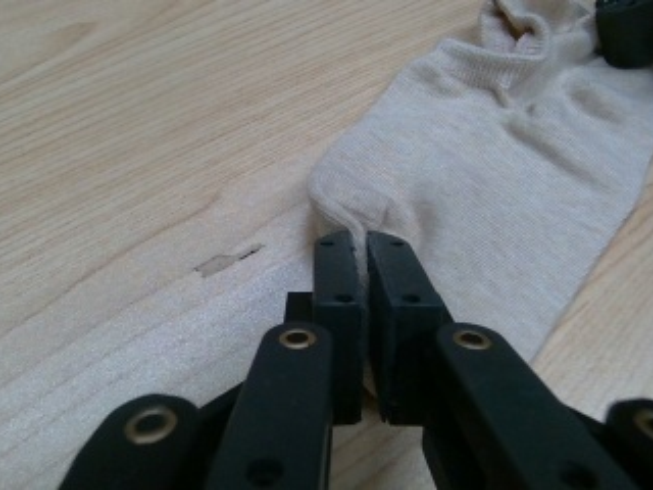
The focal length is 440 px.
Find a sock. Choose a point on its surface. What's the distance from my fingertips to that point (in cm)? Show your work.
Where the fingertips would meet: pixel (352, 274), depth ≈ 11.4 cm
Sock: pixel (486, 166), depth ≈ 12.4 cm
Ahead = object depth − fingertip depth = 12.4 − 11.4 = 1.0 cm
Right of the fingertips ≈ 3.9 cm
Down from the fingertips ≈ -3.0 cm
Distance = √(ahead² + right² + down²) = √(1.0² + 3.9² + (-3.0)²) = 5.0 cm
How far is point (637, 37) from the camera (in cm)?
15.4
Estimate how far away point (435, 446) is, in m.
0.072
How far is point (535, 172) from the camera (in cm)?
12.6
